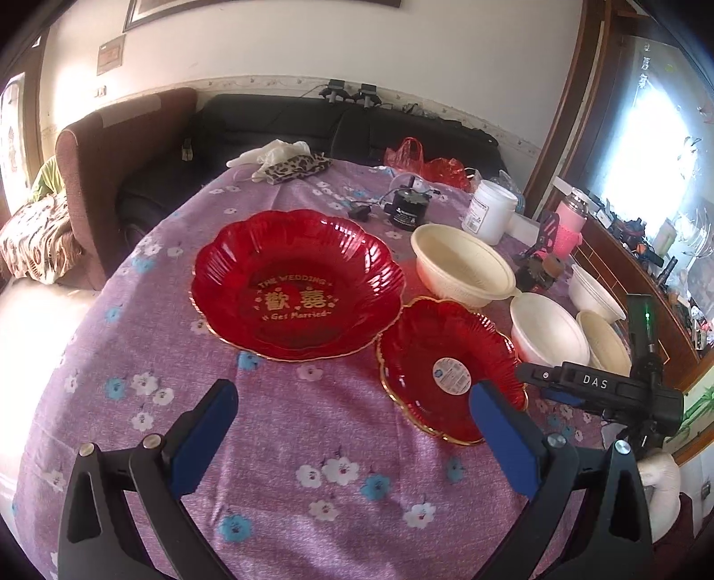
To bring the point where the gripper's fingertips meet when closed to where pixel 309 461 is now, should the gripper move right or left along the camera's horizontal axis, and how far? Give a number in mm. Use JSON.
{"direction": "left", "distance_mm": 32}

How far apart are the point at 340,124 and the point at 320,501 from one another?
1480mm

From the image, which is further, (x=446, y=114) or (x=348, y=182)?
(x=446, y=114)

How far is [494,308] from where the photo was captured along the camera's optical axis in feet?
1.124

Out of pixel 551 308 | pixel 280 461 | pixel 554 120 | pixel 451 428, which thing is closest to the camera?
pixel 280 461

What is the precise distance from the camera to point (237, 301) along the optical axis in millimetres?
263

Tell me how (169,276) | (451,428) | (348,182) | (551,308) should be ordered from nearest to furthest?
(451,428) → (169,276) → (551,308) → (348,182)

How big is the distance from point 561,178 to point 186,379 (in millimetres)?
1762

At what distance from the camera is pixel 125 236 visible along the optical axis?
97.8 centimetres

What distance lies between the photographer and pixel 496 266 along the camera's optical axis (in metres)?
0.345

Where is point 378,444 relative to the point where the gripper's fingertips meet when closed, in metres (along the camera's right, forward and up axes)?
(0.019, 0.064, -0.078)

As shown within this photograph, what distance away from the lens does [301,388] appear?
8.54 inches

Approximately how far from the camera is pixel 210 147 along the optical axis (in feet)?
3.883

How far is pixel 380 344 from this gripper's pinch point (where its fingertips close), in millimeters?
106

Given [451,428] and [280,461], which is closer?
[280,461]

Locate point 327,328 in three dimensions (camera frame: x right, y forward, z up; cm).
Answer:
(-2.6, 26.7, -2.6)

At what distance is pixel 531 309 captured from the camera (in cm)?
31.6

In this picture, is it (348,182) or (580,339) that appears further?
(348,182)

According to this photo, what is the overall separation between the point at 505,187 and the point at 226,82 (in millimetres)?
1720

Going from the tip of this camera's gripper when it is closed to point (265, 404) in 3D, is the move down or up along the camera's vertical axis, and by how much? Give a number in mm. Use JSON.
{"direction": "down", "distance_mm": 47}

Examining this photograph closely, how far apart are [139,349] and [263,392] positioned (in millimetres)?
129

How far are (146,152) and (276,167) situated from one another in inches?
43.30

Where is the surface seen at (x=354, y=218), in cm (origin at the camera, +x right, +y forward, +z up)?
(0.1, 43.3, 13.4)

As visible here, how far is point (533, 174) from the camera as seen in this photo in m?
1.339

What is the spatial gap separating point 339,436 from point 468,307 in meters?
0.198

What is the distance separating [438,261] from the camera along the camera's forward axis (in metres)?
0.377

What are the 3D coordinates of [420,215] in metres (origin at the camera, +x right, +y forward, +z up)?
(0.109, 0.430, 0.142)
